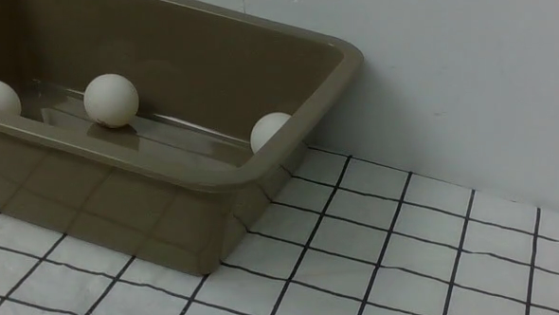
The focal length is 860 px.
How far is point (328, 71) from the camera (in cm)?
62.1
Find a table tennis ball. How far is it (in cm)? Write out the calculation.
Position in the image: (111, 96)
Opposite edges: (83, 101), (138, 101)
Size in the image = 138 - 83 = 55 px
Physical size ~ 4.0 cm
Depth = focal length * physical size / size in the image = 860 * 4.0 / 55 = 62.5 cm
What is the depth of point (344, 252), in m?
0.560
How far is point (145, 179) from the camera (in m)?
0.468
